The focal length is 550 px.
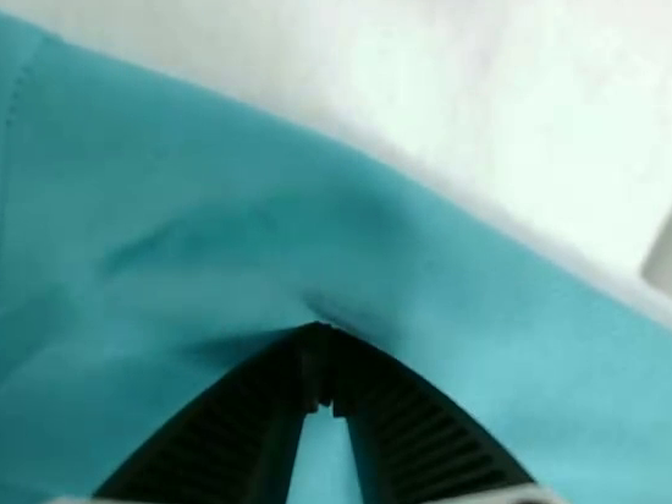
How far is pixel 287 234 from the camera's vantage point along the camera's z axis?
13.8 centimetres

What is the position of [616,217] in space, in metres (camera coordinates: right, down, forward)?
(0.074, -0.009, 0.143)

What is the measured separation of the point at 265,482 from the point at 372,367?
35 mm

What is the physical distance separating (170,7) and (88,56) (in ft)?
0.07

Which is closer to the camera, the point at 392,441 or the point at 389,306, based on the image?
the point at 392,441

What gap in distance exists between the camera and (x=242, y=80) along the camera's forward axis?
0.442 feet

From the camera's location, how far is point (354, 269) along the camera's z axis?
0.14 metres

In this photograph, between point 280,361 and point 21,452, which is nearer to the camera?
point 280,361

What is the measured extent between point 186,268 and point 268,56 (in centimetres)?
5.5

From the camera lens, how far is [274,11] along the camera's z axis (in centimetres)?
13.1

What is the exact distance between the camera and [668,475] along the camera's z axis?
157 millimetres

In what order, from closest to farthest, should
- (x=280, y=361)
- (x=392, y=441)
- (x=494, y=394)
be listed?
(x=392, y=441)
(x=280, y=361)
(x=494, y=394)

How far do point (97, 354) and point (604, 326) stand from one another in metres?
0.13

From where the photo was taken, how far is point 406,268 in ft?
0.46

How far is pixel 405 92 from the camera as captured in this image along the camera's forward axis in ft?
0.44

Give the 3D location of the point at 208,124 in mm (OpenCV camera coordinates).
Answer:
(-30, -30, 132)

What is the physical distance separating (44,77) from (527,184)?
0.386 feet

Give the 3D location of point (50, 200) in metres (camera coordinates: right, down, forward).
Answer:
(-0.067, -0.012, 0.134)

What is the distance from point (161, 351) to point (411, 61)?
9.5cm

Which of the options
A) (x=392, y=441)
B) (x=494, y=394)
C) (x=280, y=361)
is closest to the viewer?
(x=392, y=441)

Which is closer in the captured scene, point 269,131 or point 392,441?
point 392,441

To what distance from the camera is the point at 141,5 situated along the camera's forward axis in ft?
0.43

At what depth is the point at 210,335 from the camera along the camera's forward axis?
14.3 centimetres
